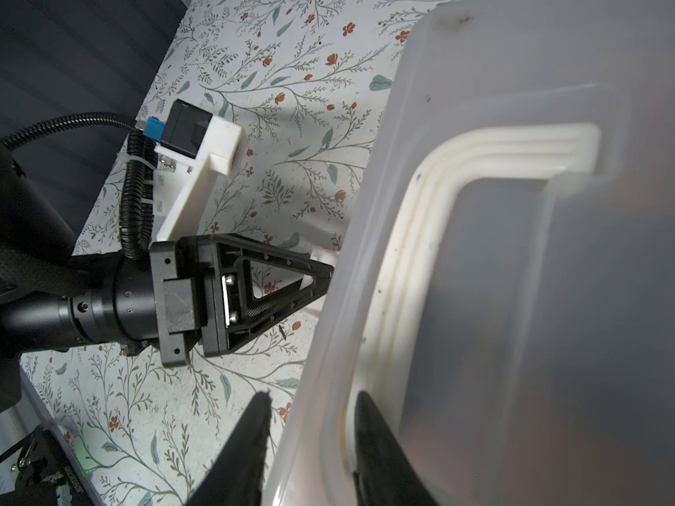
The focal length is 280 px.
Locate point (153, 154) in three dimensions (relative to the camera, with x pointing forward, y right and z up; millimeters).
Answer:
(168, -117, 59)

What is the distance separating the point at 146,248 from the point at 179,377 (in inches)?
7.45

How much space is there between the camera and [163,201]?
6.63 inches

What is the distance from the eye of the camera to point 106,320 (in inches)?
6.14

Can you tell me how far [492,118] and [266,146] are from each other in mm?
283

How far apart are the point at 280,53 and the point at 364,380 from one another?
404 mm

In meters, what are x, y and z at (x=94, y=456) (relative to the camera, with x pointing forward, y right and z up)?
(0.306, -0.280, -0.220)

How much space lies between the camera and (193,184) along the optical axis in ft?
0.54

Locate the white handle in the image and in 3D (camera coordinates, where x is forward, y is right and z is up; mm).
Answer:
(426,219), at (98, 29, 11)

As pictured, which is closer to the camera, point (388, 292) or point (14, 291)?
point (388, 292)

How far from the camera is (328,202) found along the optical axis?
27.9cm

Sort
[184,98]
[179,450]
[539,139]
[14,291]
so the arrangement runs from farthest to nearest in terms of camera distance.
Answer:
[184,98] → [179,450] → [14,291] → [539,139]

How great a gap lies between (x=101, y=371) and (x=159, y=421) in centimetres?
13.1

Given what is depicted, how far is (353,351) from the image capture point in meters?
0.11

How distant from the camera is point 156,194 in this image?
6.59 inches

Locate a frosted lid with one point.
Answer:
(579, 307)

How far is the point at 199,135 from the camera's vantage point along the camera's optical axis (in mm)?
169

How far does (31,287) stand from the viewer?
0.423 ft

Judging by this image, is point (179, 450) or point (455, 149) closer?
point (455, 149)
